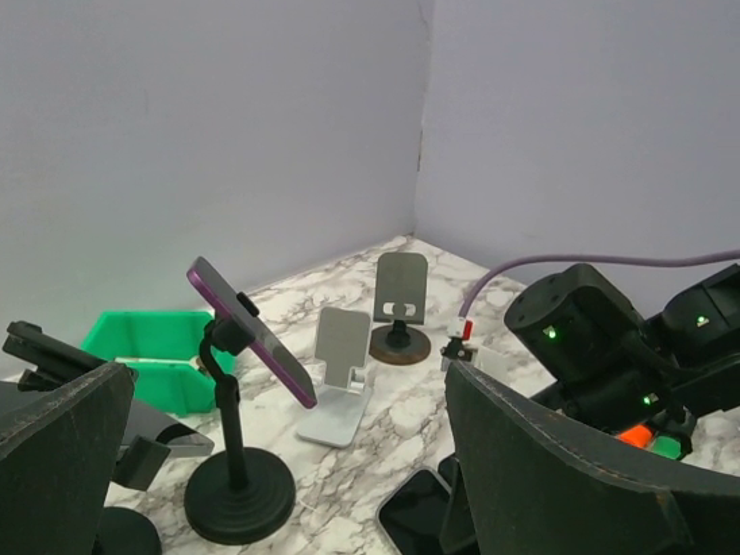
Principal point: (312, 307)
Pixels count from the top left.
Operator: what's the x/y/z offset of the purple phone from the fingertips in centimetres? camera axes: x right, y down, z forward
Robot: (-7.4, -4.1, 24.8)
